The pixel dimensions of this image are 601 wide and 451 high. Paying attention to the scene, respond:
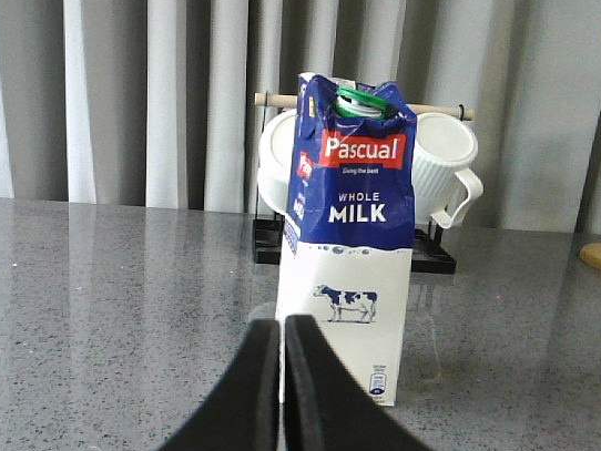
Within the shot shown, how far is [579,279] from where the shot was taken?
24.69 inches

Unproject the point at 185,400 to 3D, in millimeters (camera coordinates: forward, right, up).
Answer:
(339, -71, -108)

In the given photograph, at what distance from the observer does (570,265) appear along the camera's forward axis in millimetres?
673

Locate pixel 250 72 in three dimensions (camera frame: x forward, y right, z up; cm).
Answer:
(74.1, -6.9, 20.8)

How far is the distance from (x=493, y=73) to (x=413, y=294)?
39.3cm

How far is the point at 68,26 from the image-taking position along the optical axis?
0.699 meters

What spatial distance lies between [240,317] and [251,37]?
42.8cm

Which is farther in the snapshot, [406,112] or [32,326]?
[32,326]

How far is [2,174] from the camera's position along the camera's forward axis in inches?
29.27

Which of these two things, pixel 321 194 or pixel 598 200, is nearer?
pixel 321 194

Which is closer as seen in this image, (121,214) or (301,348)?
(301,348)

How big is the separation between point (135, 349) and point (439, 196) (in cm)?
34.2

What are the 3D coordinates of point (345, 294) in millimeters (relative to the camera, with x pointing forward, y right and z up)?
(318, 26, -40)

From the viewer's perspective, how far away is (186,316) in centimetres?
45.0

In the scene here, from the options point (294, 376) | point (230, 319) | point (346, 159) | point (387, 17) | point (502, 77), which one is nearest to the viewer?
point (294, 376)

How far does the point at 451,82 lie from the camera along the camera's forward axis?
2.408 feet

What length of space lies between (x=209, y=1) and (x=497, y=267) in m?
0.507

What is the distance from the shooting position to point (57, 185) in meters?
0.786

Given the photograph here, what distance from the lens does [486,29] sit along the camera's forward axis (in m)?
0.700

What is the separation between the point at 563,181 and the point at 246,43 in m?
0.491

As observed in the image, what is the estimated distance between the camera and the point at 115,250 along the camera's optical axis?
585 mm

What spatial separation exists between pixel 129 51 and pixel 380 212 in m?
0.563

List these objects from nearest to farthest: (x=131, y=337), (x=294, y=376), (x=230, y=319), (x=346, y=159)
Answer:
(x=294, y=376) → (x=346, y=159) → (x=131, y=337) → (x=230, y=319)
